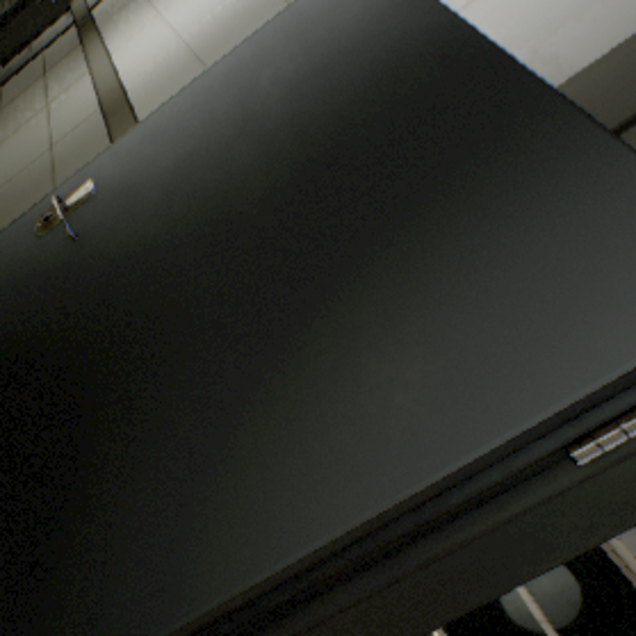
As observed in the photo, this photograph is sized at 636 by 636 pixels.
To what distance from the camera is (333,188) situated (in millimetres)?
1767

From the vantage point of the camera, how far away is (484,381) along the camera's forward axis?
1380mm

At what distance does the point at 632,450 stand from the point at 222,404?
29.8 inches

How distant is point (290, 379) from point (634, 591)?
230 inches

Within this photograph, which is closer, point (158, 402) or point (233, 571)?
point (233, 571)

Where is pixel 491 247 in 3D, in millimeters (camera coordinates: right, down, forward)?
(316, -122, 1531)

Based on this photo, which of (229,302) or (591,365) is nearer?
(591,365)

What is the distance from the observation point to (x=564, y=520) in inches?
53.5

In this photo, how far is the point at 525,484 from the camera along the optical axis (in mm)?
1351

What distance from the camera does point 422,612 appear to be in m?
1.38

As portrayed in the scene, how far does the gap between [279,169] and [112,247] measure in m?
0.49

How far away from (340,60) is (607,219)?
0.84 metres

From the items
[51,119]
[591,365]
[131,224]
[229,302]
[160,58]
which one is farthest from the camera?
[51,119]

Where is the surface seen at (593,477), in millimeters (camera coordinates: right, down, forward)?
(452, 280, 1317)

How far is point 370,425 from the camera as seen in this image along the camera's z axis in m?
1.41

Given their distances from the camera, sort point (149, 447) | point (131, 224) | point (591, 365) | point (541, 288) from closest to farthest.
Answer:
1. point (591, 365)
2. point (541, 288)
3. point (149, 447)
4. point (131, 224)

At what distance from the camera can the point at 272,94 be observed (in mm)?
2026

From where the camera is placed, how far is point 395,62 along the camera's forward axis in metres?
1.91

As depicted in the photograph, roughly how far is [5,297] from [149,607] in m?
1.09

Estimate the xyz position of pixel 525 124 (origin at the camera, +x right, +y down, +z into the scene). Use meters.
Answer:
(0.40, -0.38, 1.66)

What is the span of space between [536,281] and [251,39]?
3.86 feet

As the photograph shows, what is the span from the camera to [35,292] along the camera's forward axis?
1979 mm

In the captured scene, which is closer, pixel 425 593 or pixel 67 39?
pixel 425 593
